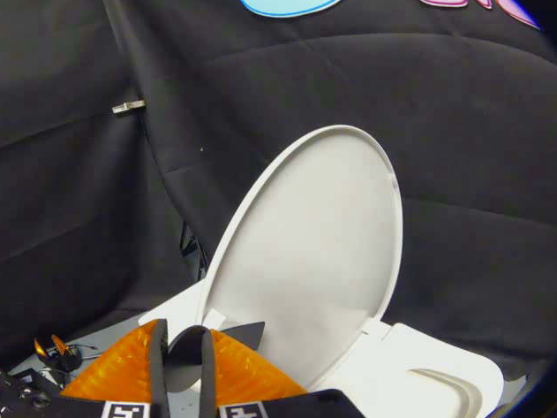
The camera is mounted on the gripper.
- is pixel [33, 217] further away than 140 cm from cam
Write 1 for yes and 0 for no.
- 0
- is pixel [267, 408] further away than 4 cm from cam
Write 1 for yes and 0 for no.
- 1
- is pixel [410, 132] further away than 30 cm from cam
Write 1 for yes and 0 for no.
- 1
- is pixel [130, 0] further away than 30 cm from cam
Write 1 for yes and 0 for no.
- 1
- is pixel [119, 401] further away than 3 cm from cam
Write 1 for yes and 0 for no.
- 1
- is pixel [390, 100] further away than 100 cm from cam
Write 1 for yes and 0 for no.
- 0
